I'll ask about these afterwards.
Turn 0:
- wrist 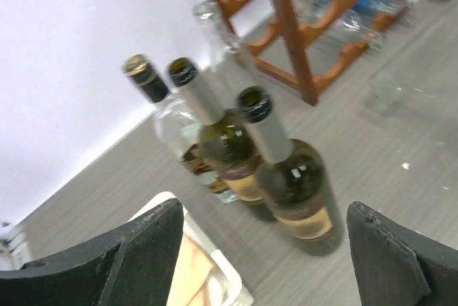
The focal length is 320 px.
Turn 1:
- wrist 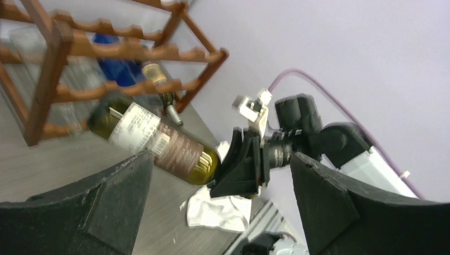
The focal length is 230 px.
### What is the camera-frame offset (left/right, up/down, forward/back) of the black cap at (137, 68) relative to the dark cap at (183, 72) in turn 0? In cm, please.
6.2 left, 1.8 up, 5.1 forward

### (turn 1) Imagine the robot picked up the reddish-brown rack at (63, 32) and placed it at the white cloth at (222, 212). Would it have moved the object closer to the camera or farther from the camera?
farther

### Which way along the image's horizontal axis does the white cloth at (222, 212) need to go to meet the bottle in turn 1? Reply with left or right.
left

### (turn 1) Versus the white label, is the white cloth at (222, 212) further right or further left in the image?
right

